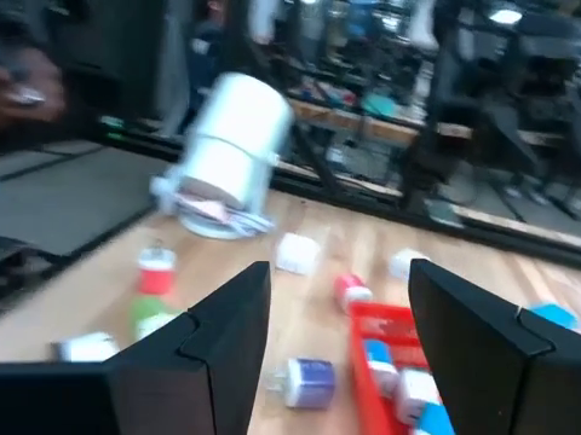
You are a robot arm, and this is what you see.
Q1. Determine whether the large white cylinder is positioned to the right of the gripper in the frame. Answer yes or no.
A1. no

